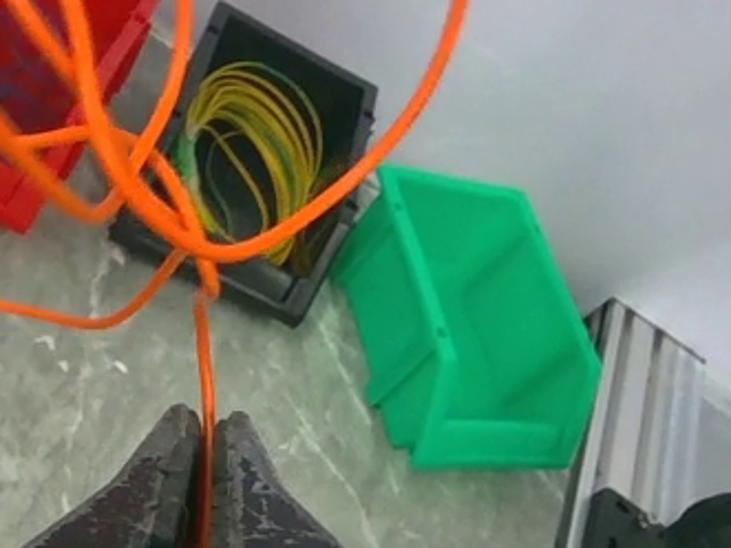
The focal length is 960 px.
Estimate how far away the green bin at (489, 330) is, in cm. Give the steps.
Physical size ≈ 18.6 cm
Opposite edges: (429, 173), (506, 466)
Size in pixels = √((506 − 429)² + (466 − 173)²) = 303 px
Distance = focal length × physical size ÷ size in pixels = 960 × 18.6 ÷ 303 = 58.9 cm
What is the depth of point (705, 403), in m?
0.734
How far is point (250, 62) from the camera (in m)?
0.624
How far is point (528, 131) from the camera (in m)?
0.695
